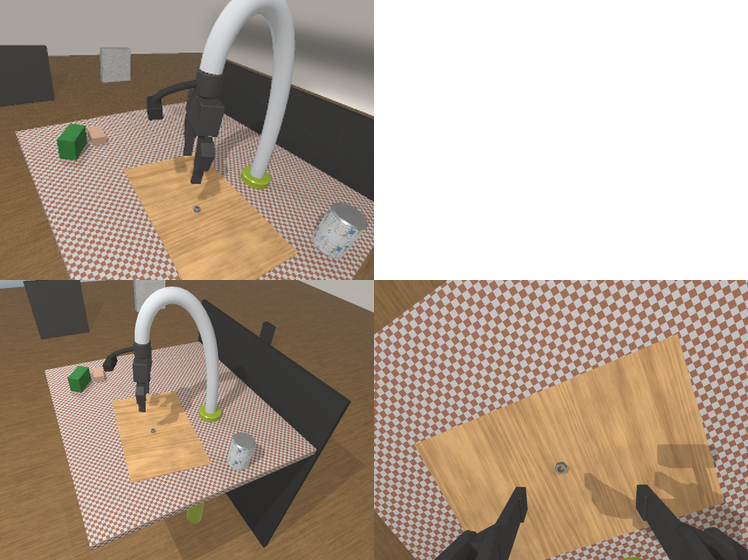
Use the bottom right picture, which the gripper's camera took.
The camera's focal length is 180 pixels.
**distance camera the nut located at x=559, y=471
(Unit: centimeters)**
27.3 cm from the camera.

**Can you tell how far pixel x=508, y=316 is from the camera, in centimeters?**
Approximately 24.1 cm.

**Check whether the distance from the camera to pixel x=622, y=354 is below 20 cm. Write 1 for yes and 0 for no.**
0

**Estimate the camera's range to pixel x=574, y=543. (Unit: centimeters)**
Estimated at 30.3 cm.

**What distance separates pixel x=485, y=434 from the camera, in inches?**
About 10.7 in.

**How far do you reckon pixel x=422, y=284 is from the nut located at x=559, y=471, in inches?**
I get 52.3 in.

